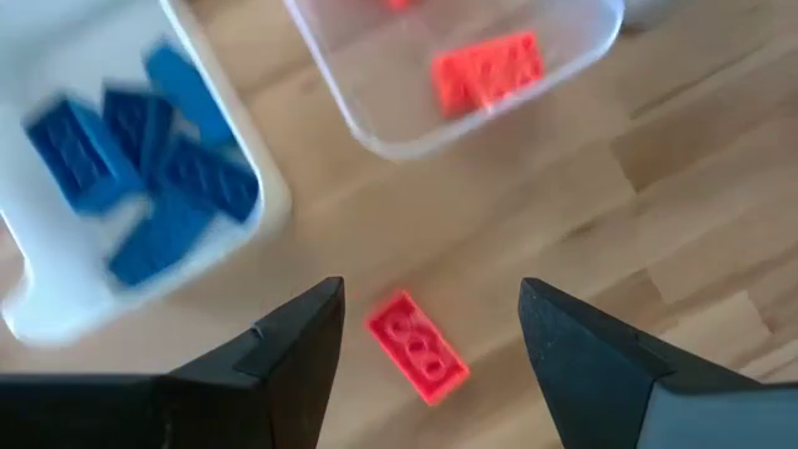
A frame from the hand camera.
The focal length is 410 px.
### To push the blue block @ (81, 154) toward the red block @ (403, 329), which side of the blue block @ (81, 154) does my hand go on, left or right, from the camera's view?
left

### If the gripper closed right now aiming at the blue block @ (81, 154), on which side of the blue block @ (81, 154), from the camera's view, would the gripper close, left or right?
right

